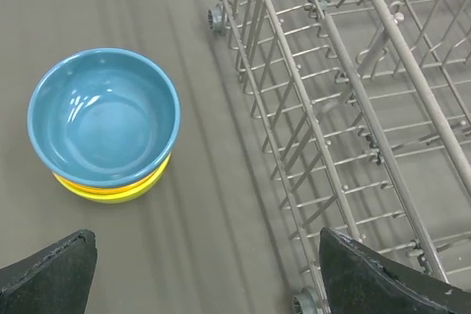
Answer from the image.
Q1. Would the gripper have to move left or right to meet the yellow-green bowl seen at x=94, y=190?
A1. left

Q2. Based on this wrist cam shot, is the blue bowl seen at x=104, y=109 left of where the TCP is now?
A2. yes

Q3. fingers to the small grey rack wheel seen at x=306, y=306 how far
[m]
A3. 0.22

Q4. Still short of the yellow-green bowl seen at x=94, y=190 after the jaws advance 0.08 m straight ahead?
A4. yes

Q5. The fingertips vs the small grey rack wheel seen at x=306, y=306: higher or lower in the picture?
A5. higher

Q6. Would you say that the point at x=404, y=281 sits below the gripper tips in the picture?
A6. yes

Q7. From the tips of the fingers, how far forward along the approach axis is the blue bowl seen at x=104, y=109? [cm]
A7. 19

